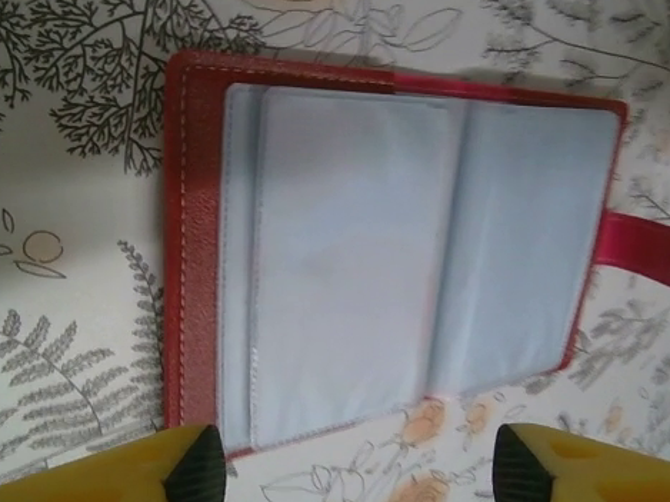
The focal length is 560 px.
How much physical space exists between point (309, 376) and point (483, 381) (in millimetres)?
66

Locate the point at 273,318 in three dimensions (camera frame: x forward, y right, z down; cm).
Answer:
(14.1, -1.5, 1.7)

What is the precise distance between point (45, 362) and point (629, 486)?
11.8 cm

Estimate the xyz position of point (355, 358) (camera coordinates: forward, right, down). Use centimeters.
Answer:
(15.7, 0.6, 3.0)

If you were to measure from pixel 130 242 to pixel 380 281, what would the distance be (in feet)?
0.214

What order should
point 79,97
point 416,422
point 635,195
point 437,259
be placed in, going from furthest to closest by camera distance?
1. point 635,195
2. point 416,422
3. point 437,259
4. point 79,97

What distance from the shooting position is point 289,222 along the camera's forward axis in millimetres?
135

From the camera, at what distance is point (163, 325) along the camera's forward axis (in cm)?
13.6

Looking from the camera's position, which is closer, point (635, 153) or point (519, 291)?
point (519, 291)

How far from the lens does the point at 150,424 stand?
0.145 m

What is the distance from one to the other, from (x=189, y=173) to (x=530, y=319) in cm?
12.5

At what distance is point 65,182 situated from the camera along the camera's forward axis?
117 mm

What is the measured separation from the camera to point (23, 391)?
126 millimetres

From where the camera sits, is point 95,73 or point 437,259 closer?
point 95,73

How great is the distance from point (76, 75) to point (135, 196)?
0.091ft

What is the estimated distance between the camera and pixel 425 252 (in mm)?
158

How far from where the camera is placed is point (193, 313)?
5.24 inches

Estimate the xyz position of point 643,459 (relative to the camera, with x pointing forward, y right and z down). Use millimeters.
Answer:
(73, 41, 28)

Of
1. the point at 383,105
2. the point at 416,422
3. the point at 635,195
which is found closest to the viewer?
the point at 383,105

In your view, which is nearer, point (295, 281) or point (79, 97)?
point (79, 97)

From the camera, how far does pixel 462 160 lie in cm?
15.5

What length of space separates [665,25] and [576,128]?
0.062 m

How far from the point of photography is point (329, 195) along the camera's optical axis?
138 mm
